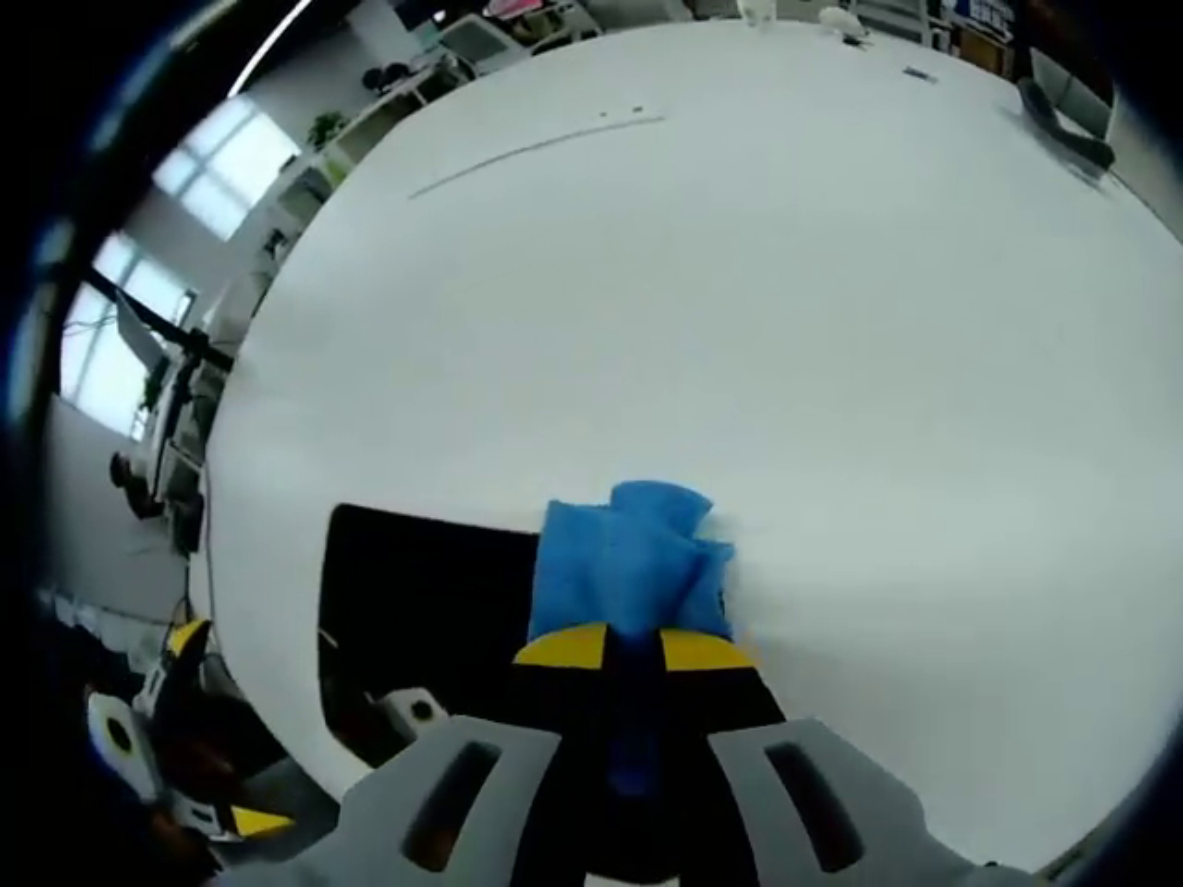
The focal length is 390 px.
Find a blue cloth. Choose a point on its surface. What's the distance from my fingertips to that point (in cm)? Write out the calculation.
Where the fingertips would meet: at (647, 611), depth ≈ 12.8 cm
Blue cloth: at (625, 564), depth ≈ 11.0 cm
Ahead = object depth - fingertip depth = 11.0 - 12.8 = -1.8 cm
Right of the fingertips ≈ -0.8 cm
Down from the fingertips ≈ -2.3 cm
Distance = √(ahead² + right² + down²) = √((-1.8)² + (-0.8)² + (-2.3)²) = 3.0 cm
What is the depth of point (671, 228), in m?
0.19
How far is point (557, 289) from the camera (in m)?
0.20
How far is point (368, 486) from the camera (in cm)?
20.0
